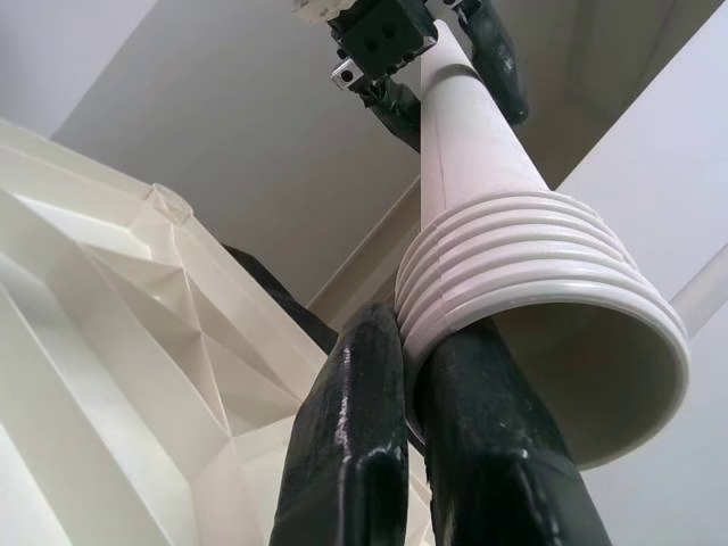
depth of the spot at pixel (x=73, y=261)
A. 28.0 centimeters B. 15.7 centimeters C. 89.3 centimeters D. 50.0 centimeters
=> A. 28.0 centimeters
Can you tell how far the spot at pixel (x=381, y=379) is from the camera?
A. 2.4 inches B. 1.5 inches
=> A. 2.4 inches
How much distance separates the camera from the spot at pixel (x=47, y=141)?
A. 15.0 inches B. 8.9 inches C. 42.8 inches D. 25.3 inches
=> A. 15.0 inches
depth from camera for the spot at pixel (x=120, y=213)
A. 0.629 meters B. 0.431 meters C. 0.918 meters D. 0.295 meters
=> B. 0.431 meters
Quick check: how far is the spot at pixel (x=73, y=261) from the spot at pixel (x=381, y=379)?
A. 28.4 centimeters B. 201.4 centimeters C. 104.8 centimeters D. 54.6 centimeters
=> A. 28.4 centimeters
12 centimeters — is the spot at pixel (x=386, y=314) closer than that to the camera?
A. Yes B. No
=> A. Yes
